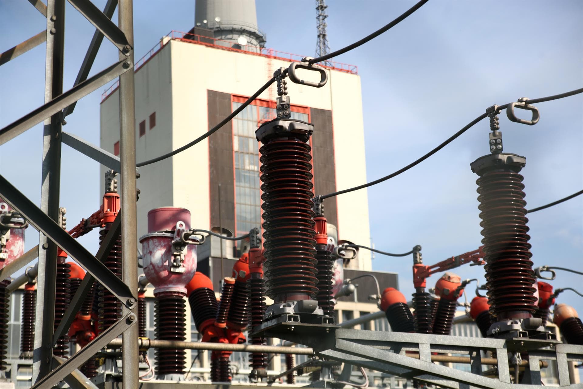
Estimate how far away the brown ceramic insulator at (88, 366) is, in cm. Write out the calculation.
Edge pixels: (97, 360), (84, 374)
Physical size ~ 30.2 cm
Size in the image = sqrt((97 - 84)**2 + (374 - 360)**2) = 19 px
Focal length ~ 790 px
Distance = focal length * physical size / size in the image = 790 * 30.2 / 19 = 1255.7 cm
